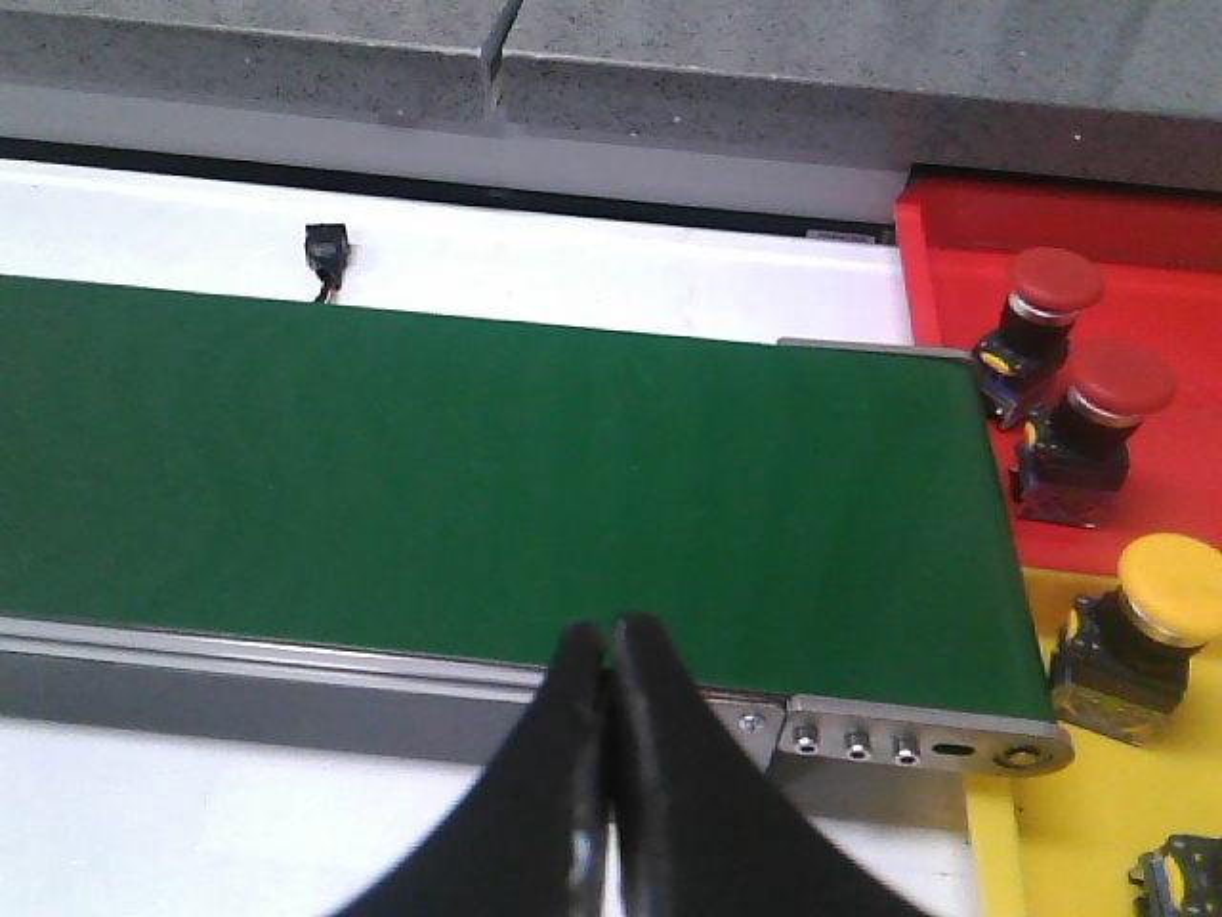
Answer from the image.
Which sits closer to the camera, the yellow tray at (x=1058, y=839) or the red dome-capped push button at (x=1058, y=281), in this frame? That would be the yellow tray.
